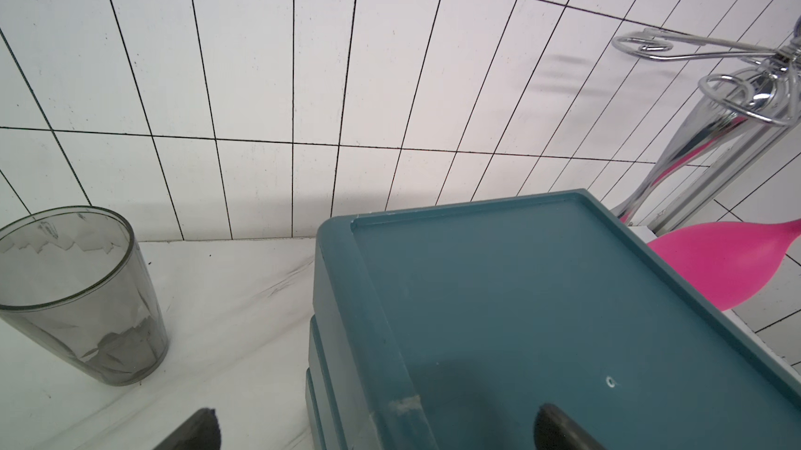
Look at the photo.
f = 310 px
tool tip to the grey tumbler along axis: 13.9 centimetres
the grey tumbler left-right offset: 23.6 centimetres left
